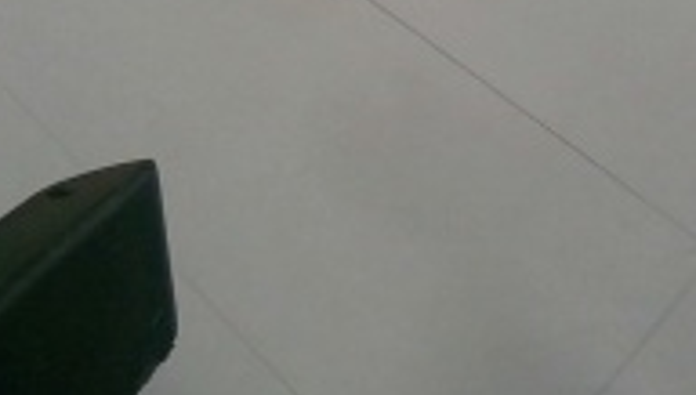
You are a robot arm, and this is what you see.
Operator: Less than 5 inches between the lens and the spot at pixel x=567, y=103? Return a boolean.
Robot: False
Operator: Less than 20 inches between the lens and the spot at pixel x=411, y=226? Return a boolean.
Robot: True
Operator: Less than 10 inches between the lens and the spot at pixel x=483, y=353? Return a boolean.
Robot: True
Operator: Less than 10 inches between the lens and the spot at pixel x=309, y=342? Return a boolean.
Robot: True
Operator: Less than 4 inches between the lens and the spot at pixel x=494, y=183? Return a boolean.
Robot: False
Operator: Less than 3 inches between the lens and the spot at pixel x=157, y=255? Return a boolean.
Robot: False
